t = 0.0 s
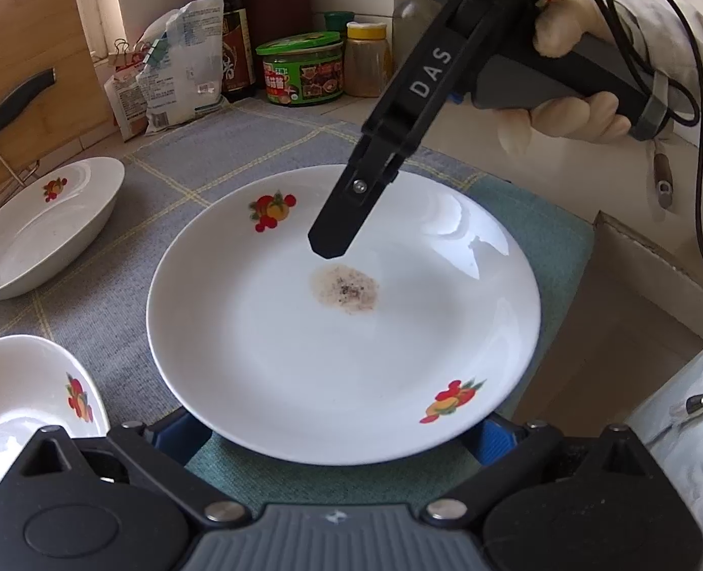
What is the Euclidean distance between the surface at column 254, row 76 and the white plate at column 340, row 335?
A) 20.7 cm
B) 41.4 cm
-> B
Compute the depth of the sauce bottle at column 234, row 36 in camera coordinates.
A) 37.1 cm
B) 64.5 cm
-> A
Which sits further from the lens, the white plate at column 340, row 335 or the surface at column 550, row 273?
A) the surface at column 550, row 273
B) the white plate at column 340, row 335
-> A
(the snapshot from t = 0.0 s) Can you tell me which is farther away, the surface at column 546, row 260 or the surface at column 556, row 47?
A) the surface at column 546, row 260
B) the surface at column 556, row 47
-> A
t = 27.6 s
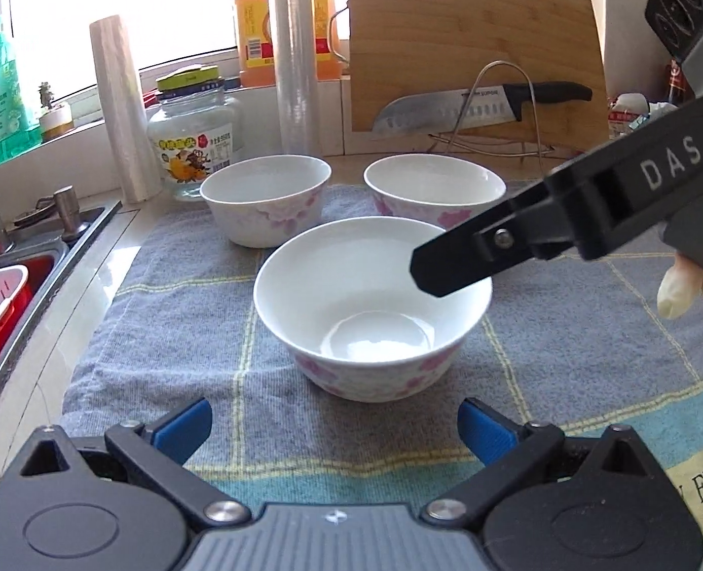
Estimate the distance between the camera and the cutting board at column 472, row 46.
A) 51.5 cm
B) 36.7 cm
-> B
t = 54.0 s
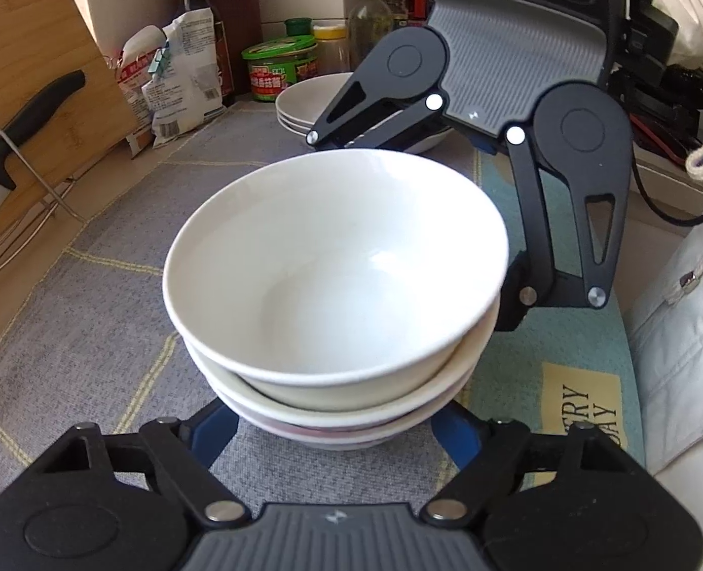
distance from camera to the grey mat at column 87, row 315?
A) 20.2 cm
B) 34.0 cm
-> A
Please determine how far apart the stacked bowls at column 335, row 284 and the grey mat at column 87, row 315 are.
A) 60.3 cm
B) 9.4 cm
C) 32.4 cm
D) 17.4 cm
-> D
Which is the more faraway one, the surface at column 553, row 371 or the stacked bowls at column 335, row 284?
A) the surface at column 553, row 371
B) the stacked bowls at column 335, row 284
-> A
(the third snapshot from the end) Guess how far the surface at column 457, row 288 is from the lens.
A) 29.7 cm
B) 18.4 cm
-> B
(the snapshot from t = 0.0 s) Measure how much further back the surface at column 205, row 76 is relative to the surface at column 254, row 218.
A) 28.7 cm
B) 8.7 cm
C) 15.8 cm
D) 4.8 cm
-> C
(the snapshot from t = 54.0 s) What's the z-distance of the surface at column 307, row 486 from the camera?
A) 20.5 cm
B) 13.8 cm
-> B
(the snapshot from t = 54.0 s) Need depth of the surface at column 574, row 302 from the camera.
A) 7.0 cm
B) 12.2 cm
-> B
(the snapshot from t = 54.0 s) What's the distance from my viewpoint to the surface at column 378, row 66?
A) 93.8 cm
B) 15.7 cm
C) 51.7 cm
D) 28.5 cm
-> B
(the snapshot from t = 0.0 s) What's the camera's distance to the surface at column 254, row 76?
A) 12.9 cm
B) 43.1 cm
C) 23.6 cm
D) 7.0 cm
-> B
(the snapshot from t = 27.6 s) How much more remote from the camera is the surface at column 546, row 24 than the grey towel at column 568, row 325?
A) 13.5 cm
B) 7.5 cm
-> A
